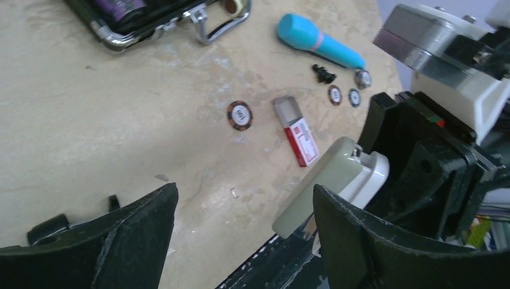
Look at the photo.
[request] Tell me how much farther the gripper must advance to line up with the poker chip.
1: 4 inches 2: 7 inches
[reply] 2
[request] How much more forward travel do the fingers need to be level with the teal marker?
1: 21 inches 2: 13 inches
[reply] 2
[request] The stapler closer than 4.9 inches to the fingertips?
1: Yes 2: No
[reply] 1
